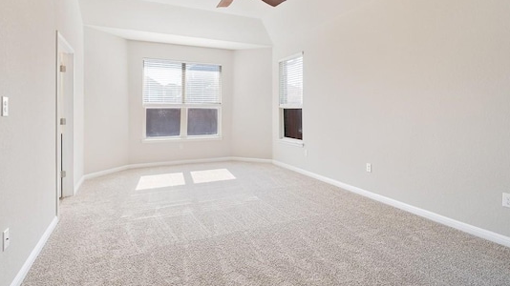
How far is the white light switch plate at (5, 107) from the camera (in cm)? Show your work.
Endpoints: (5, 96), (5, 117)
True size ≈ 12.8 cm
Size in pixels = 117 - 96 = 21 px
Focal length ≈ 270 px
Depth = focal length × true size / size in pixels = 270 × 12.8 / 21 = 164.6 cm
